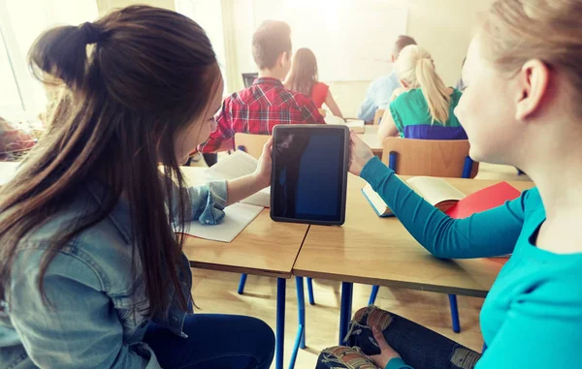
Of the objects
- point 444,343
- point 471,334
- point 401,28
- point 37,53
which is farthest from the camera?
point 401,28

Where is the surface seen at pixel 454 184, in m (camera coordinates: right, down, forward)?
(0.57, 0.00, 1.21)

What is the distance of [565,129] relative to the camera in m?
0.45

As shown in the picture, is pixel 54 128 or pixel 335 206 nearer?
pixel 54 128

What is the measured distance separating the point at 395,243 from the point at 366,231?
84 mm

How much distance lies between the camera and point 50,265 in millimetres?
497

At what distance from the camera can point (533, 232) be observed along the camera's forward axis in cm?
59

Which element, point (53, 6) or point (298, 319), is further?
point (53, 6)

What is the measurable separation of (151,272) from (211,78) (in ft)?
1.19

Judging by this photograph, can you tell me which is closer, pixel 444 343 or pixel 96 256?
pixel 96 256

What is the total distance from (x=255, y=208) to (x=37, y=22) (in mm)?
2595

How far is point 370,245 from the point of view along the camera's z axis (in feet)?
2.81

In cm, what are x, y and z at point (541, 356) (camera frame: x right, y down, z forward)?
(29, 20, 41)

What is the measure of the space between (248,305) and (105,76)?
1409 millimetres

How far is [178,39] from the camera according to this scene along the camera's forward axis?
0.56m

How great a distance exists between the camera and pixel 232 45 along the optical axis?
5.10m

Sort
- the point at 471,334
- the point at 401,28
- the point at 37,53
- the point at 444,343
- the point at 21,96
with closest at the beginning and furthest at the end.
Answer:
the point at 37,53
the point at 444,343
the point at 471,334
the point at 21,96
the point at 401,28

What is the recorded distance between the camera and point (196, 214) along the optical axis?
0.97m

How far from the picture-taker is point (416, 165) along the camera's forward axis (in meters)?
1.58

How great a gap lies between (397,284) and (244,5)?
5171mm

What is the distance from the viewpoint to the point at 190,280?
2.66ft

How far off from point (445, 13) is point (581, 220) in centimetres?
508

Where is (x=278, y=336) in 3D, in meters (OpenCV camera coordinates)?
(-0.04, 0.49, 1.12)
